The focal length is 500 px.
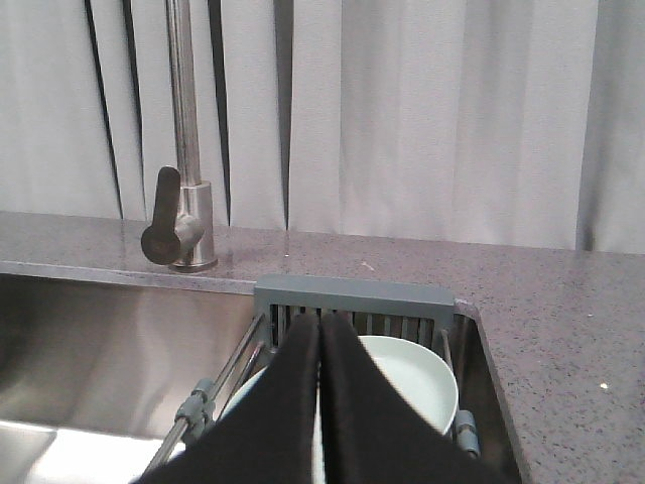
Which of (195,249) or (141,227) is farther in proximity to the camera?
(141,227)

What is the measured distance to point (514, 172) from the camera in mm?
612

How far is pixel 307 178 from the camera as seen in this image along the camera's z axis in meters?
0.639

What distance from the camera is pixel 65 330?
0.561m

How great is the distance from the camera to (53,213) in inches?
30.07

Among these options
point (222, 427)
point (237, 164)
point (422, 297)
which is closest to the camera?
point (222, 427)

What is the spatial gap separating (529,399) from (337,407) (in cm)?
31.6

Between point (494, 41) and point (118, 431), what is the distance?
0.613 m

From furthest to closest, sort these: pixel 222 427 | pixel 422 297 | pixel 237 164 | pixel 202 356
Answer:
1. pixel 237 164
2. pixel 202 356
3. pixel 422 297
4. pixel 222 427

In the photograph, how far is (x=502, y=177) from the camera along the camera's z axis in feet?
2.031

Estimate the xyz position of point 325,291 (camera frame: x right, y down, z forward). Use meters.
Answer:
(-0.001, 0.061, 0.458)

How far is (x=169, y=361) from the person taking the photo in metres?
0.561

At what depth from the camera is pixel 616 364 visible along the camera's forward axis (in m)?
0.388

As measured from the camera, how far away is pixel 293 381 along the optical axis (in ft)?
0.275

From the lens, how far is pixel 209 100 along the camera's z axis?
0.651 m

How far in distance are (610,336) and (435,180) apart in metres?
0.270

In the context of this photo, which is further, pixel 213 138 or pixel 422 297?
pixel 213 138

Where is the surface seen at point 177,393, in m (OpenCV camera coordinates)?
(-0.168, 0.190, 0.563)

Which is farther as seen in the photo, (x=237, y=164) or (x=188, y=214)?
(x=237, y=164)

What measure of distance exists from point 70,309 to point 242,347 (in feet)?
0.817

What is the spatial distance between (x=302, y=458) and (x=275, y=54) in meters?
0.606

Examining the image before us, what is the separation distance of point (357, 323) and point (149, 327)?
0.247 metres

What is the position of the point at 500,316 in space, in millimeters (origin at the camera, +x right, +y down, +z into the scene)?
(162, 83, 462)
